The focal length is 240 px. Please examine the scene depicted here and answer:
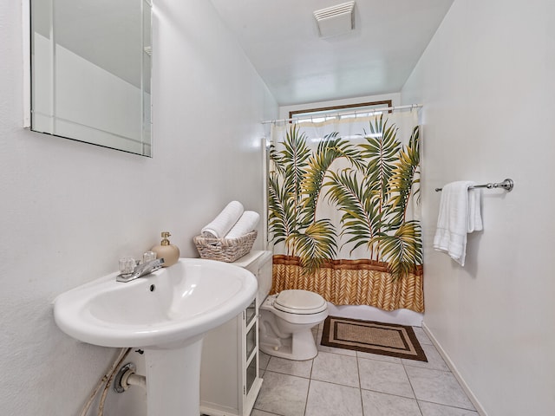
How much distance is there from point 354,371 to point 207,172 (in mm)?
1601

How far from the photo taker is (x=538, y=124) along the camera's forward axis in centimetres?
91

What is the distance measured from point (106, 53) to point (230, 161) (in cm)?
94

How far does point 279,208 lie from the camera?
2.40m

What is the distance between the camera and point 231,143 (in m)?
1.73

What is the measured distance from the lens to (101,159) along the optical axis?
79 centimetres

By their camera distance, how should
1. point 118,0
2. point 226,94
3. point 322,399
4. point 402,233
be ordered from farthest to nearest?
point 402,233 > point 226,94 > point 322,399 > point 118,0

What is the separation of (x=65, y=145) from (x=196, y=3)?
117 cm

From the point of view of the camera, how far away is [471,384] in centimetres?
136

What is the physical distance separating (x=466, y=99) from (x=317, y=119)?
4.25 feet

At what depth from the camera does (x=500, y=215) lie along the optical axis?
112 cm

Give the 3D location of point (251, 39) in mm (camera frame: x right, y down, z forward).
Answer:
(-200, -1273, 1827)

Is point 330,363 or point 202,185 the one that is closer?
point 202,185

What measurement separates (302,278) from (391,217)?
39.3 inches

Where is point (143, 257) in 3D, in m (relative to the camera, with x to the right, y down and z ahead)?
(-0.49, 0.18, 0.89)

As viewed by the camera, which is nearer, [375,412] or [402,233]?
[375,412]

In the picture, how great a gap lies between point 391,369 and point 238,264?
132 centimetres

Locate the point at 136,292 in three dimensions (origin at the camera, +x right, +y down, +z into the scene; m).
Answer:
(-0.45, 0.27, 0.76)

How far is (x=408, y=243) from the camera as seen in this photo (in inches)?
83.1

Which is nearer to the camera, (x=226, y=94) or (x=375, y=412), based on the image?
(x=375, y=412)

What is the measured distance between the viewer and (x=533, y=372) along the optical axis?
36.2 inches

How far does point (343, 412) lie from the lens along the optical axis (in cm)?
130

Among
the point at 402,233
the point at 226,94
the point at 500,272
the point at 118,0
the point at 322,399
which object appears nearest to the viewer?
the point at 118,0
